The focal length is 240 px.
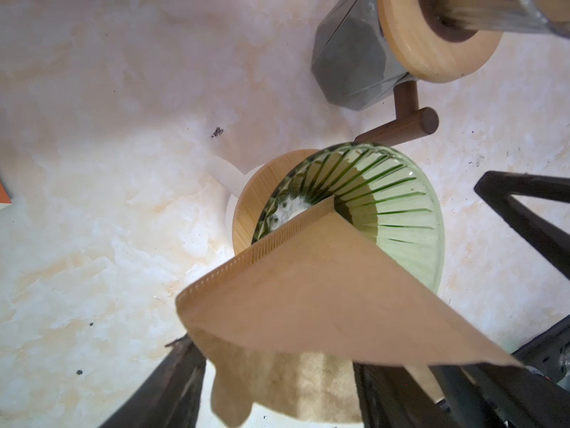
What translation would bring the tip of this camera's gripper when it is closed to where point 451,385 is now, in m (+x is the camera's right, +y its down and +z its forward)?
(0.069, 0.016, 0.003)

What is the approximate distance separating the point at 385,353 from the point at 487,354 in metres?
0.04

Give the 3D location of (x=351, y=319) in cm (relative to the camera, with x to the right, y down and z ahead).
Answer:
(2.1, 3.2, 8.0)

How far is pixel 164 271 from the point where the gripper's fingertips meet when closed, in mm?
169

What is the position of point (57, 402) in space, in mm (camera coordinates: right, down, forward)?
(-204, 157, 214)

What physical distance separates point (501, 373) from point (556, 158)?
0.45 meters

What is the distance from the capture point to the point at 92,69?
0.609 ft

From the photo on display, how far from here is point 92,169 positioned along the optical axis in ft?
0.64

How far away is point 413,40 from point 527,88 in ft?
1.02

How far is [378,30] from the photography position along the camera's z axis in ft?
0.51

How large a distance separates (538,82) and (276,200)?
455 millimetres

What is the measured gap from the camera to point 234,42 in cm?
21.4

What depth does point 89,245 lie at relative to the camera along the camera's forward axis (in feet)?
0.67

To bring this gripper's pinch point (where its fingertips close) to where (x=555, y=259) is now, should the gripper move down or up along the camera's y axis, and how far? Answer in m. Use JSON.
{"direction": "up", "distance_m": 0.024}

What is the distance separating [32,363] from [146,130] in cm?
21.1

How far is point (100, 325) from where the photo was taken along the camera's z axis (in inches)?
8.46

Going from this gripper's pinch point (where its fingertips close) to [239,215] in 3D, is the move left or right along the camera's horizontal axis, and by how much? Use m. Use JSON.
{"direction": "left", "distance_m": 0.023}

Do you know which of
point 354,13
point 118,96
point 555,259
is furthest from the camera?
point 118,96

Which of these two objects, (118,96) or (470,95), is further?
(470,95)

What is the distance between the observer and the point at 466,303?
348mm

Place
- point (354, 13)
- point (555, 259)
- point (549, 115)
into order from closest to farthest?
point (555, 259)
point (354, 13)
point (549, 115)

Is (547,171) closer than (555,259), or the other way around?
(555,259)

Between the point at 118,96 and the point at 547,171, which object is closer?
the point at 118,96

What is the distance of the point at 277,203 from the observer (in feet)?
0.33

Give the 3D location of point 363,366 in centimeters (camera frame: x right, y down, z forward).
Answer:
(2.7, 4.9, 8.5)

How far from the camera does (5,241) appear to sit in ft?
0.61

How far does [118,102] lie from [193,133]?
0.06 meters
